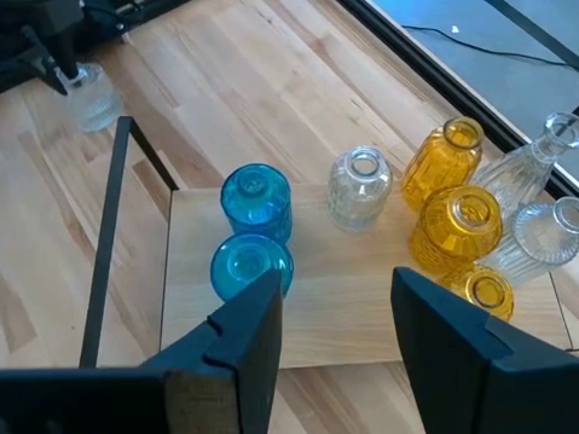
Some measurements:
<question>Relative to the yellow vase @ [443, 165], is steering to the left a move toward or away from it?</question>
<answer>away from</answer>
<question>If the camera swivels sideways, in which direction, right or left, does the yellow vase @ [443, 165] get centred before it is lost?</question>
<answer>right</answer>
